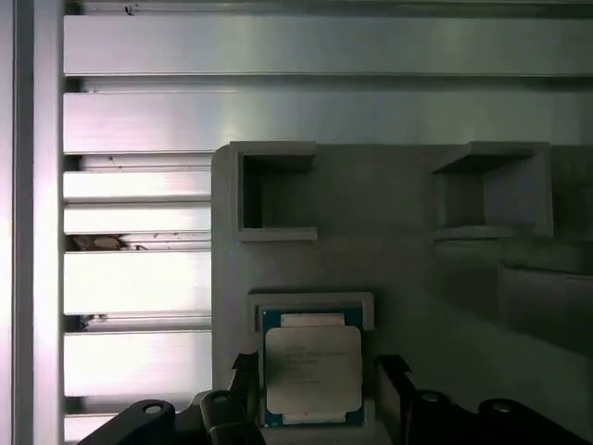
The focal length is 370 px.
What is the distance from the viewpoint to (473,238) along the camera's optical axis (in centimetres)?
15.5

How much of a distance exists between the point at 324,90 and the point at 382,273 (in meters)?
0.10

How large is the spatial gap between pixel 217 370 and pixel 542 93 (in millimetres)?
218

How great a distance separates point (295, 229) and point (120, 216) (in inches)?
3.82

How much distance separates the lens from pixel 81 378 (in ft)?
0.58

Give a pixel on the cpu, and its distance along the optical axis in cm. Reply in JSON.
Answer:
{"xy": [312, 366], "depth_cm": 16.2}

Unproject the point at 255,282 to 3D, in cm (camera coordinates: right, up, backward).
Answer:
(-2.0, -2.6, -17.6)

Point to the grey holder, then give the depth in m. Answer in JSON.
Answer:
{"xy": [398, 251], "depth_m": 0.179}

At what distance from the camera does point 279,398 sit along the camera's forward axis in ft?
0.53

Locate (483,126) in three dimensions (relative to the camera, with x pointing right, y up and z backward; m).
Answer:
(0.097, 0.052, -0.188)

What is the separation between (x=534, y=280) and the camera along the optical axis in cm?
15.8

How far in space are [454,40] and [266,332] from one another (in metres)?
0.18

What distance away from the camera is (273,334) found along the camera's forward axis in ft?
0.53

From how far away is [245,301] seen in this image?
17.4 centimetres

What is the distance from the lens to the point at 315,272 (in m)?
0.18

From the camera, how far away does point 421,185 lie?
0.591 feet
